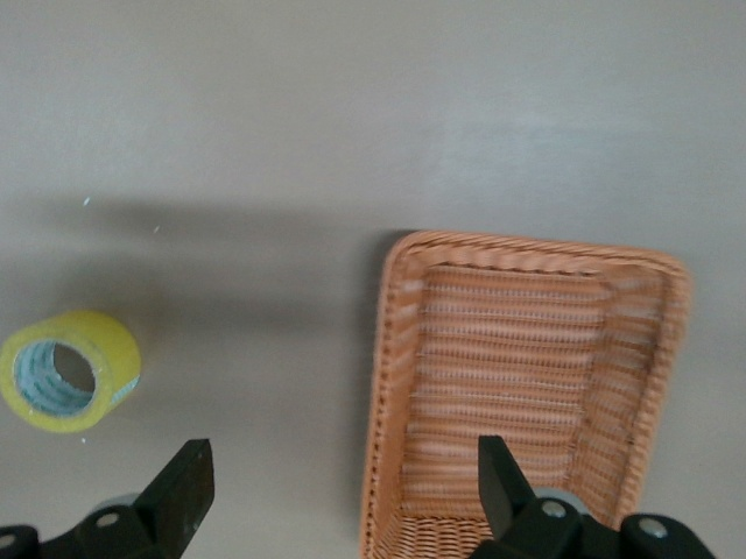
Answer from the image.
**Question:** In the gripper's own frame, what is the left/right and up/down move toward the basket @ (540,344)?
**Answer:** Right: 17.0 cm, then down: 3.1 cm

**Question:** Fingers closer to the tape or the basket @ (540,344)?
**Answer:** The basket

